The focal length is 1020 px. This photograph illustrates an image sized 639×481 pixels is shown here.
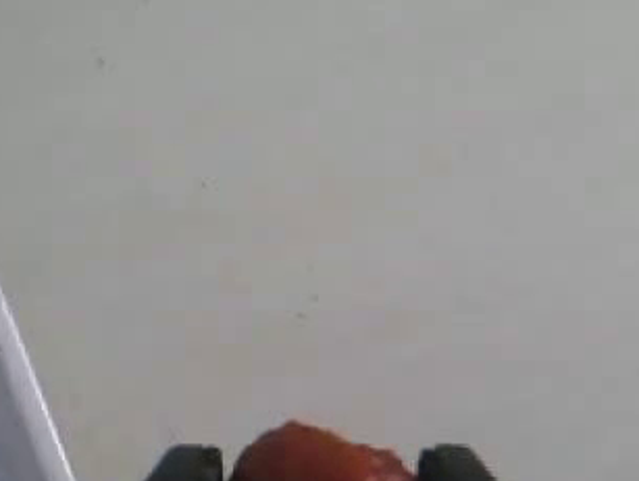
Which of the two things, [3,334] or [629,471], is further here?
[629,471]

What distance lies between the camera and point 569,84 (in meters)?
0.28

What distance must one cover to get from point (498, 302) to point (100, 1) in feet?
0.43

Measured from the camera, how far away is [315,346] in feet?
0.89

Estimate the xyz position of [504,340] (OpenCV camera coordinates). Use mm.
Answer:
(50, 27, 279)

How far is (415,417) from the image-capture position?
0.27 metres

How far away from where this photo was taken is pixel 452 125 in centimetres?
27.9

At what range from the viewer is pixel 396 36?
0.28 metres

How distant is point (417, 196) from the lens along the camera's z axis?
0.908ft

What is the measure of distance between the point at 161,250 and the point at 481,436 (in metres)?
0.10

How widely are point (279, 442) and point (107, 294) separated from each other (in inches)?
6.29

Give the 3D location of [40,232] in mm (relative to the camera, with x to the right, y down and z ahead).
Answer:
(-71, -2, 260)

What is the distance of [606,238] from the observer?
285 mm

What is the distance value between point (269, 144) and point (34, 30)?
6.7cm

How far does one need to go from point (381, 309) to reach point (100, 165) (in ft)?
0.27

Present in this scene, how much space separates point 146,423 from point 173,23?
0.341ft

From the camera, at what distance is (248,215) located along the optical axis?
26.9cm

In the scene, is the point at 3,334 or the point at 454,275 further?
the point at 454,275

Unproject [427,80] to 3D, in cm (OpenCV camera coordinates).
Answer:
(2.9, -4.4, 27.9)

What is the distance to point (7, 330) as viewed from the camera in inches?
9.83
